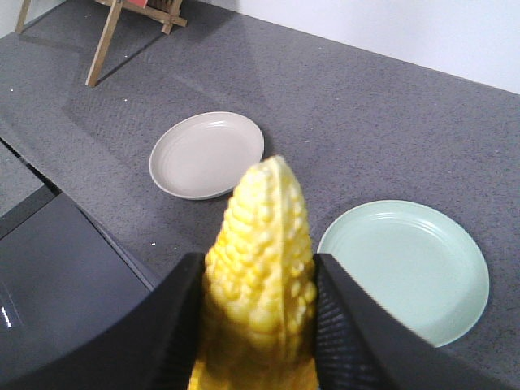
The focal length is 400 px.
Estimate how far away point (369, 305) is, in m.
0.089
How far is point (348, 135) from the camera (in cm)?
68.6
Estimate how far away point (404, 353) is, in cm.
7.1
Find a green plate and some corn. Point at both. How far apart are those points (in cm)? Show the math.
Green plate: pixel (412, 257), depth ≈ 52.0 cm
Corn: pixel (258, 309), depth ≈ 10.2 cm
Gap across the image ≈ 20.1 cm
Depth gap = 52.0 - 10.2 = 41.8 cm
Distance = sqrt(gap across the image^2 + depth gap^2) = sqrt(20.1^2 + 41.8^2) = 46.4 cm
